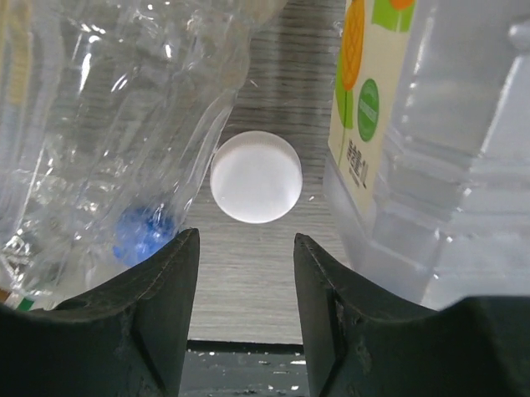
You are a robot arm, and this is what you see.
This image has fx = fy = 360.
[request] Would you say the white cap is wider than 7.1 cm?
[1] No
[2] Yes
[reply] [1]
[request] How far off is the bottle at column 115, row 74 from whoever took this picture?
[1] 14.0 cm
[2] 30.0 cm
[reply] [1]
[request] How far is the bottle at column 115, row 74 from the white cap at column 256, row 167?
[1] 10.6 cm
[2] 6.6 cm
[reply] [2]
